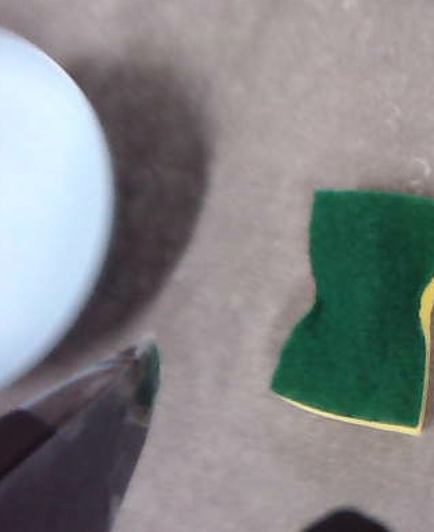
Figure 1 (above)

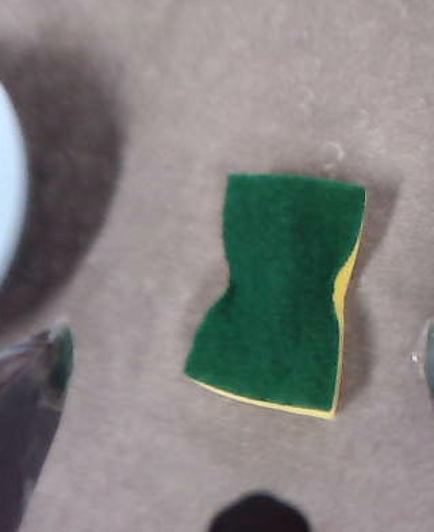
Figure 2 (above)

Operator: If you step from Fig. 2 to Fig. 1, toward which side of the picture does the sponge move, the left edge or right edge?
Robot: Right edge
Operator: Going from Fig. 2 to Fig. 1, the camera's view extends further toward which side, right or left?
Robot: Left
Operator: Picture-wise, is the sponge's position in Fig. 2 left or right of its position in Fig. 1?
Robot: Left
